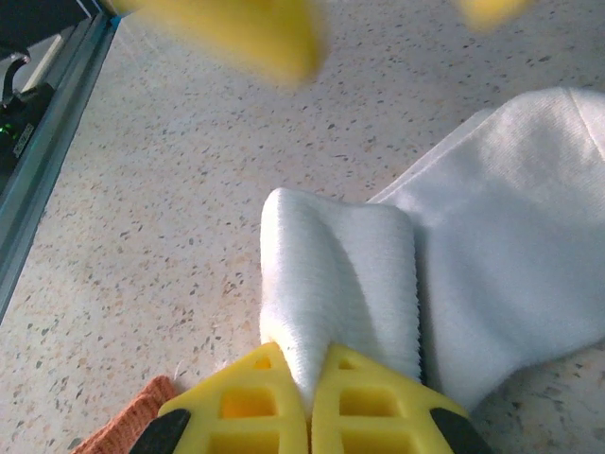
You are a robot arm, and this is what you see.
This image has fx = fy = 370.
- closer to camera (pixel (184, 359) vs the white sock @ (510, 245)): The white sock @ (510, 245)
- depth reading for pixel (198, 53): 32 cm
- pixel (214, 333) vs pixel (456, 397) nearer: Pixel (456, 397)
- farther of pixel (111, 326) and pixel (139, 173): Pixel (139, 173)
